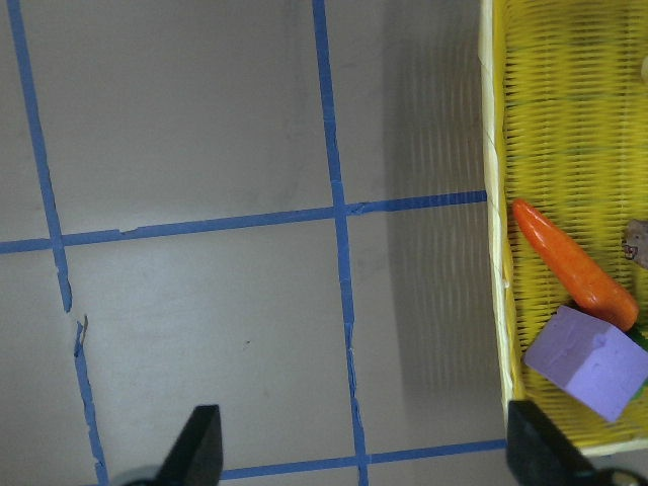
distance camera the surface at <403, 301>
415 mm
Depth of the surface at <200, 99> from the viewer?
382 mm
What depth does the camera see the surface at <203, 107> at?
383 mm
